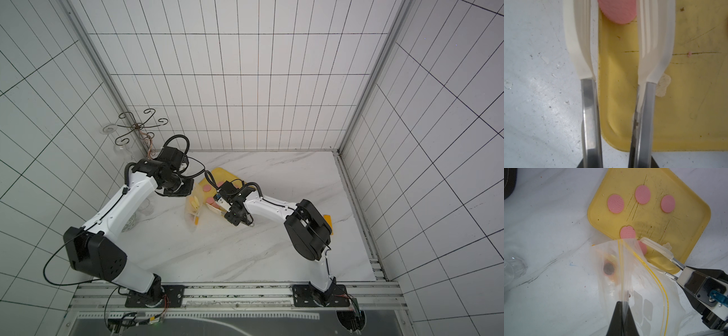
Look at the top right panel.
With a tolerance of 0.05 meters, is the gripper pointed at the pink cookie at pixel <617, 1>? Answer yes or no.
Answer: No.
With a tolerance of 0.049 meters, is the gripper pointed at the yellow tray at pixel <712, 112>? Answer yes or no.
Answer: No.
